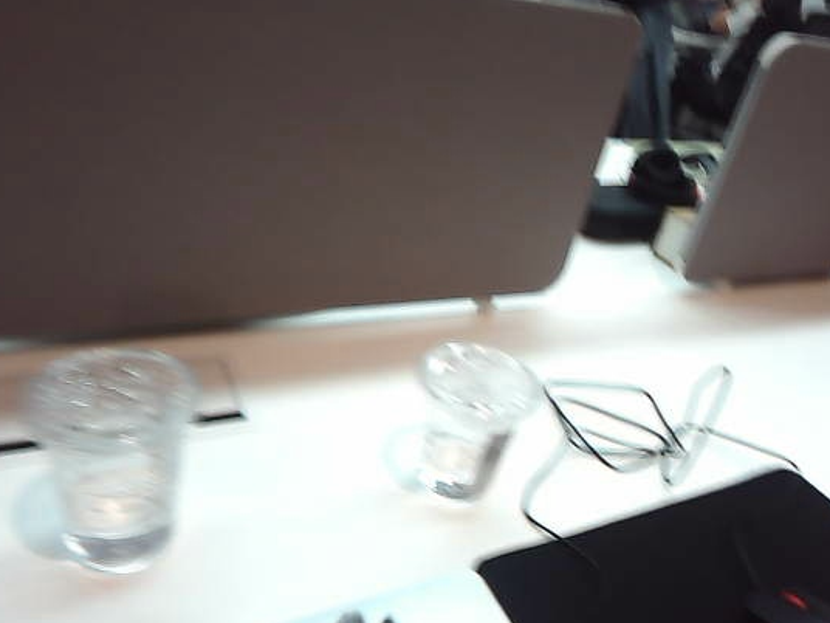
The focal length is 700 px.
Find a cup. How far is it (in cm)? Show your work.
Position in the image: (107, 409)
Edges: (83, 562), (119, 348)
Span in the image = sqrt((119 - 83)**2 + (562 - 348)**2) = 217 px
True span ~ 13.9 cm
Distance from the camera = focal length * true span / span in the image = 700 * 13.9 / 217 = 44.8 cm
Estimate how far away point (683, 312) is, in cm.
95.7
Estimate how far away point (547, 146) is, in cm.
73.0
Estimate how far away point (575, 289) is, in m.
0.964
